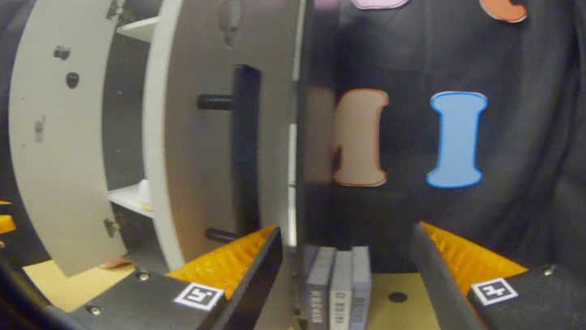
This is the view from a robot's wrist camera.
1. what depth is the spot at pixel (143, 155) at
67.7 cm
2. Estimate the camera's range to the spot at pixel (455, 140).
63.2 cm
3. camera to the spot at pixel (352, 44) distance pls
66.6 cm
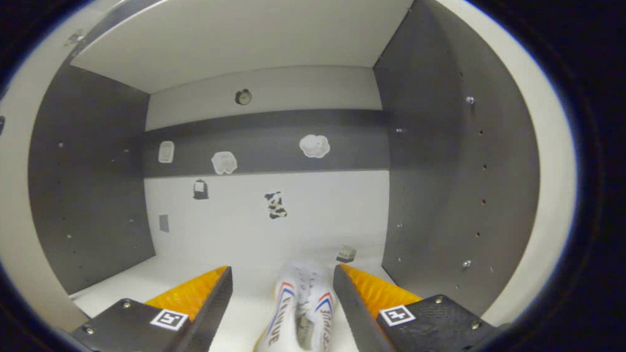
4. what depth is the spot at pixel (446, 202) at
17.2 cm
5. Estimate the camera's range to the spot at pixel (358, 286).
10.5 cm
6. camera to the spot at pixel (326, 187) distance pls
33.7 cm
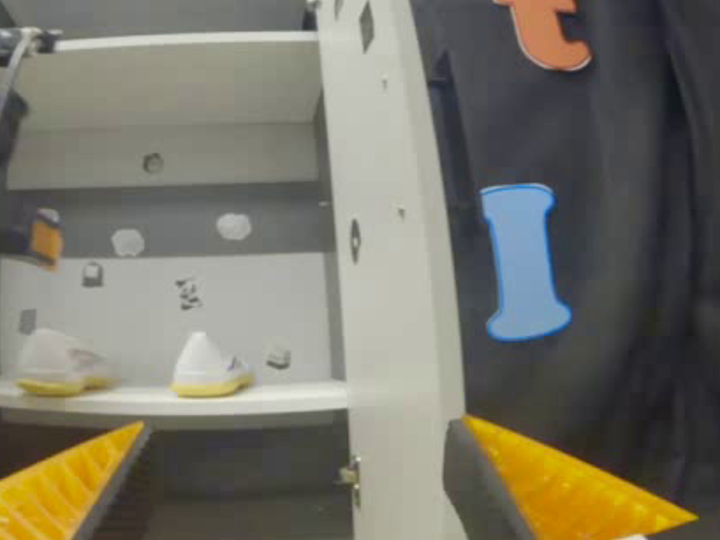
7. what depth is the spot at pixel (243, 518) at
64.7 cm
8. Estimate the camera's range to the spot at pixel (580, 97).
106.6 cm
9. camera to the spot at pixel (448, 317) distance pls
30.9 cm
